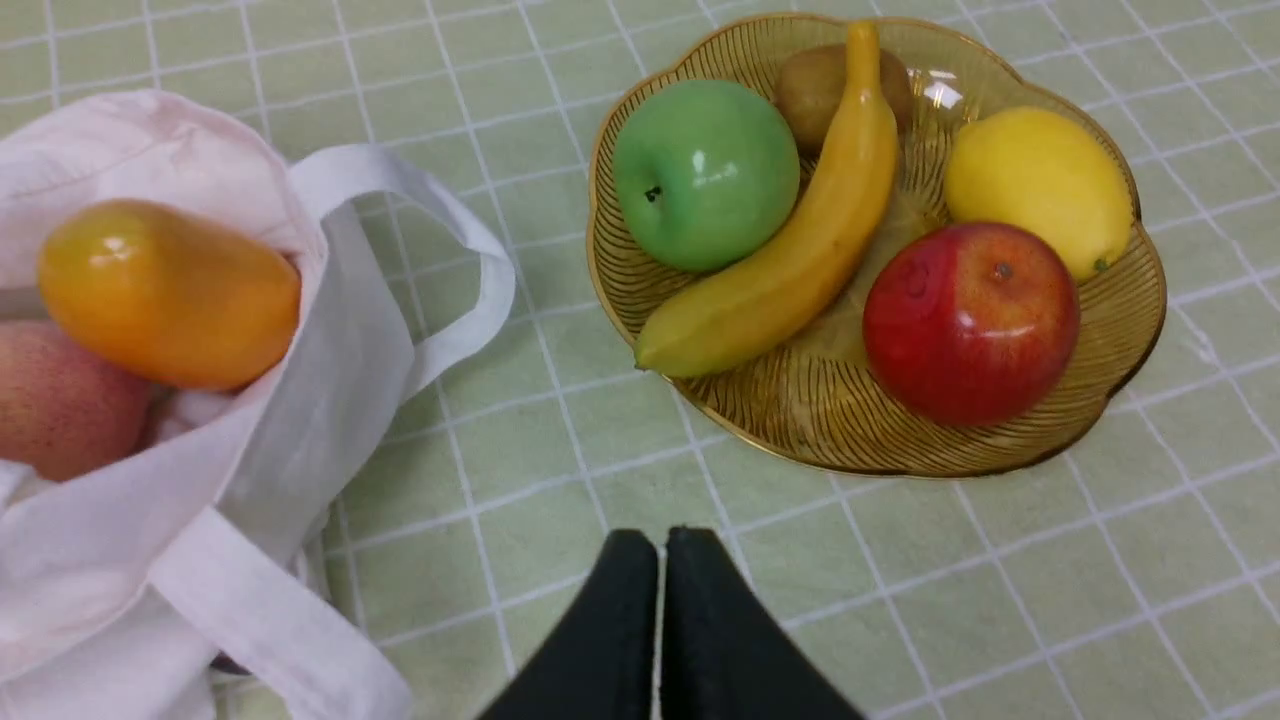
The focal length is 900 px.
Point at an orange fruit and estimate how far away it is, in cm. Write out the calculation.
Position in the image: (164, 294)
Edges: (133, 372), (198, 218)
Apparent size = sqrt((198 - 133)^2 + (372 - 218)^2) = 167 px
True size ≈ 5.6 cm
Distance from the camera = focal length * true size / apparent size = 900 * 5.6 / 167 = 30.2 cm
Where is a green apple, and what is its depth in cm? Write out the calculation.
Position in the image: (706, 175)
Edges: (621, 212), (790, 131)
Apparent size = sqrt((790 - 621)^2 + (212 - 131)^2) = 187 px
True size ≈ 7.8 cm
Distance from the camera = focal length * true size / apparent size = 900 * 7.8 / 187 = 37.5 cm
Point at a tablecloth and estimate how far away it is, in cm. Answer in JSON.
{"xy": [561, 431], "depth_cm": 37.8}
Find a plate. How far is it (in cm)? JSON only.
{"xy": [901, 462], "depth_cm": 36.2}
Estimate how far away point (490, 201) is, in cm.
43.8
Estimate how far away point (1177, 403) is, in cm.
40.4
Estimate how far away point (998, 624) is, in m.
0.349
